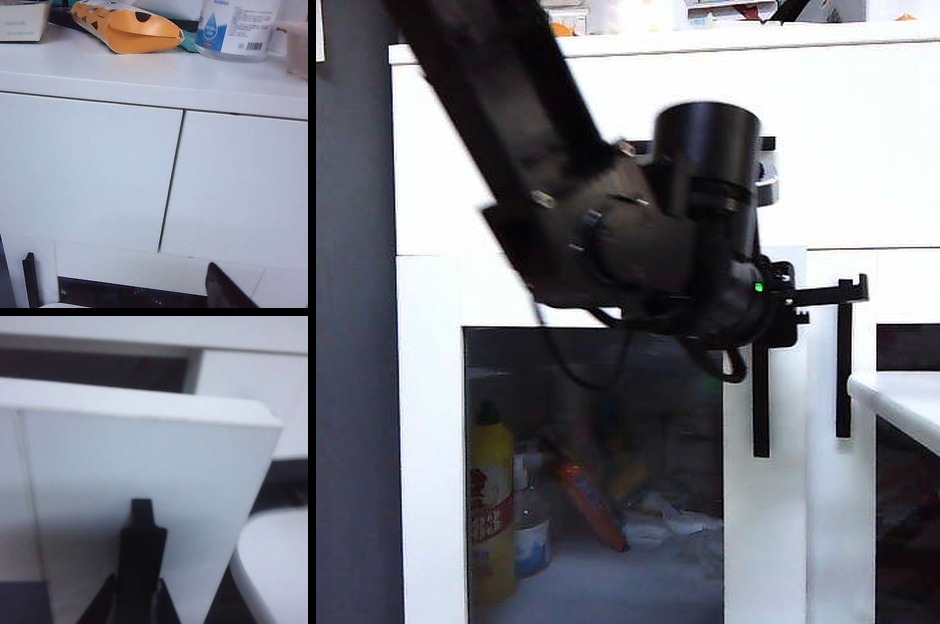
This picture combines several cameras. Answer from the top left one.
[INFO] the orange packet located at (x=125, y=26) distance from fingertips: 10in.
